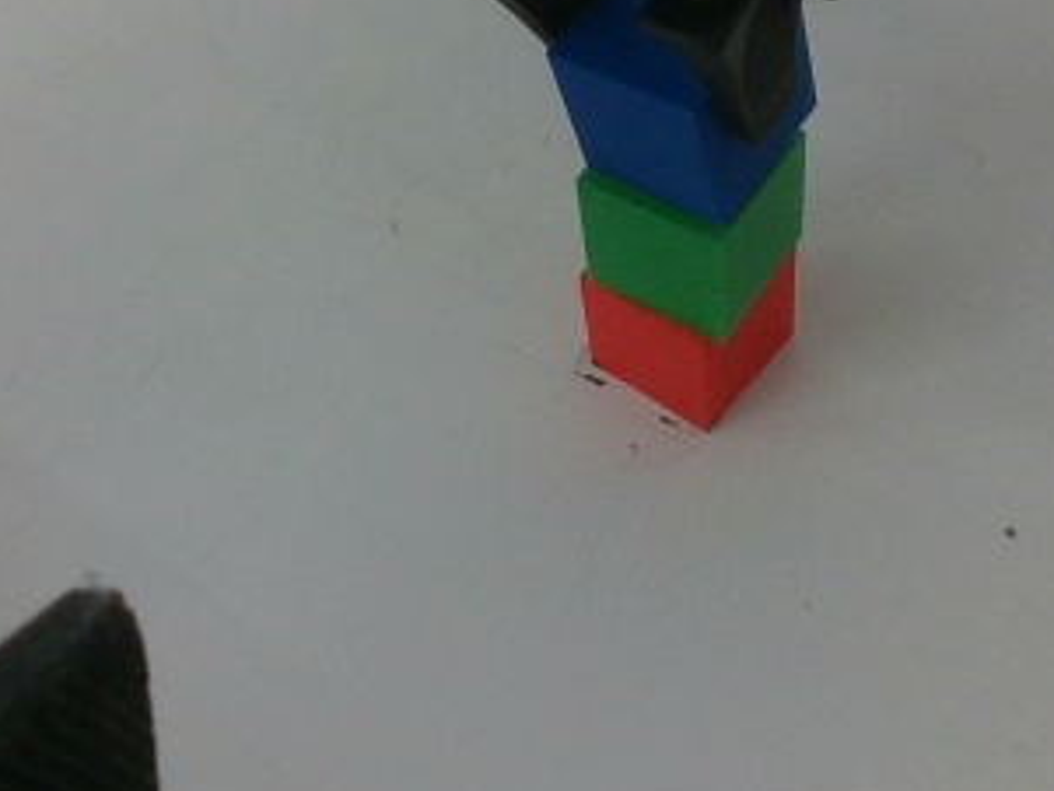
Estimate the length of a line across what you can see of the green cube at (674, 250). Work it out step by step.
True span: about 6.5 cm
Opposite edges: (588, 265), (799, 230)
Apparent span = sqrt((799 - 588)^2 + (265 - 230)^2) = 214 px
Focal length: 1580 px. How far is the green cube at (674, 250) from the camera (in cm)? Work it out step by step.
Distance from the camera = focal length * true span / apparent span = 1580 * 6.5 / 214 = 48.0 cm
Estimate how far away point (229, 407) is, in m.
0.547
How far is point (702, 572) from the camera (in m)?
0.494
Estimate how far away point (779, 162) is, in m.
0.449
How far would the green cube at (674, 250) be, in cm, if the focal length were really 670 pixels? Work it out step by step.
Distance from the camera = focal length * true span / apparent span = 670 * 6.5 / 214 = 20.4 cm
